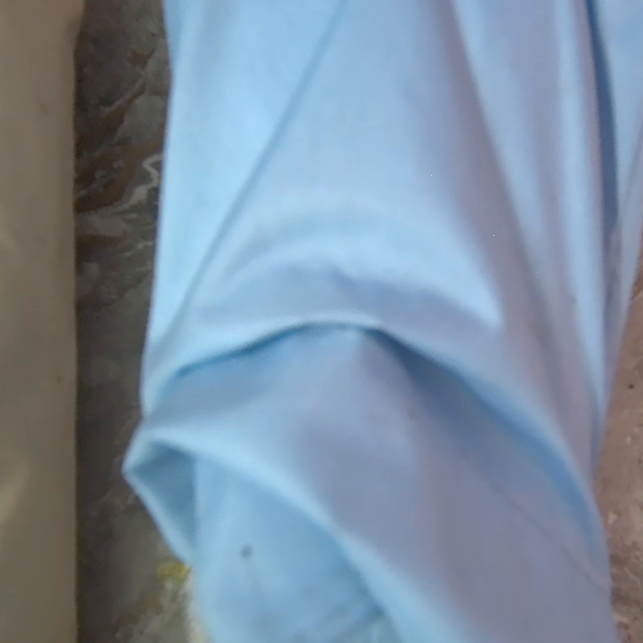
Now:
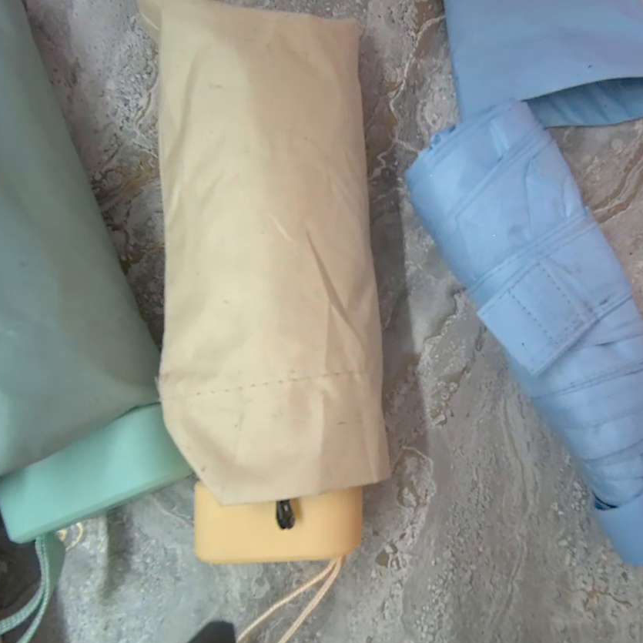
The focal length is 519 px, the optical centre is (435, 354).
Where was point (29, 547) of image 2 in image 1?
out of view
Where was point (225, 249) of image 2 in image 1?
out of view
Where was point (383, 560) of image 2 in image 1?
out of view
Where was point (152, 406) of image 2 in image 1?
out of view
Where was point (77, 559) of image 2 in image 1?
out of view
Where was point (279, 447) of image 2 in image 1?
out of view
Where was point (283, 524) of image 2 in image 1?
out of view
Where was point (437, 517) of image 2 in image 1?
out of view
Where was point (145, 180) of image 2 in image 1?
out of view
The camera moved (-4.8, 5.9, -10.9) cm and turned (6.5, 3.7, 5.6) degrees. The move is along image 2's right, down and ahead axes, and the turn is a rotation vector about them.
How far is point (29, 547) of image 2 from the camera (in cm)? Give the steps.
Match in image 1: out of view, so can't triangulate
Depth: about 18.1 cm
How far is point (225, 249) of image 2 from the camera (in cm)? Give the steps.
Match in image 1: out of view, so can't triangulate
Depth: about 15.9 cm
